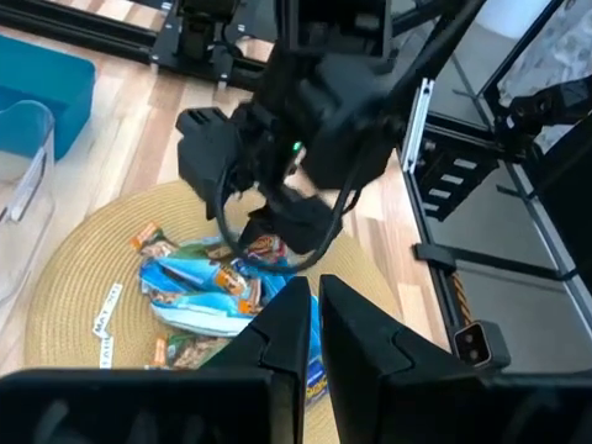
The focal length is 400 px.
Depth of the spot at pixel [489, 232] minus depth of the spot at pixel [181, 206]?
165.1 cm
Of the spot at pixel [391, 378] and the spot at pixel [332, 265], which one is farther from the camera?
the spot at pixel [332, 265]
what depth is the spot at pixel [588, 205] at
205.2 cm
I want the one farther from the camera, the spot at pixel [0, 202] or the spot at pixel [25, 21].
the spot at pixel [25, 21]
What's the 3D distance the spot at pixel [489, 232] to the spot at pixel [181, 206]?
200.7 cm
